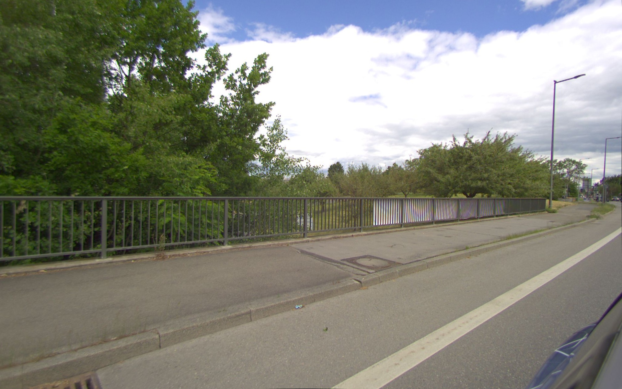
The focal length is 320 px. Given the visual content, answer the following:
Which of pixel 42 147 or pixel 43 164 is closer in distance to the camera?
pixel 42 147

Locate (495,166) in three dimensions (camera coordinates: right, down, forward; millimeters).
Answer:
(13659, -1701, 23318)

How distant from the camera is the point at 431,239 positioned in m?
8.97

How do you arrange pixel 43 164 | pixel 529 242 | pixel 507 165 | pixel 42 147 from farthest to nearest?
1. pixel 507 165
2. pixel 529 242
3. pixel 43 164
4. pixel 42 147

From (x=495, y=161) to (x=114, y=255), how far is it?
978 inches

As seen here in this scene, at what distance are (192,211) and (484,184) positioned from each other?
22757 mm

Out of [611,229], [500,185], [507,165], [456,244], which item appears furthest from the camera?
[507,165]

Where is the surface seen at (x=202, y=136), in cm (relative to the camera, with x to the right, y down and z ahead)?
(-304, -153, 941)

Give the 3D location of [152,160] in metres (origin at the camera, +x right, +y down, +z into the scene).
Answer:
(-3.38, -0.63, 7.05)

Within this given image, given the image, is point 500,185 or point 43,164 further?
point 500,185

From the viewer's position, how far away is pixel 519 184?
946 inches

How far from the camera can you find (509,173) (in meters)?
24.3

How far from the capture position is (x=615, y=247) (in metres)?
9.24

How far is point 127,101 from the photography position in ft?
22.0

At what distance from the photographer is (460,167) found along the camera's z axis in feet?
85.7

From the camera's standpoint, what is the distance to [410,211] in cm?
1138

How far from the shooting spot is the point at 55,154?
6.53 m

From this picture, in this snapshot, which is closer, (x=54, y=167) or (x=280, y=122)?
(x=54, y=167)

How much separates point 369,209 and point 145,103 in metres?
6.56

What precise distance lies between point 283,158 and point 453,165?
1988 centimetres

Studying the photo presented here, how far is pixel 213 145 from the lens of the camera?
7.86 m

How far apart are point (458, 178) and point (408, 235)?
17591 mm

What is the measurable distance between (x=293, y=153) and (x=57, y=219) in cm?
683
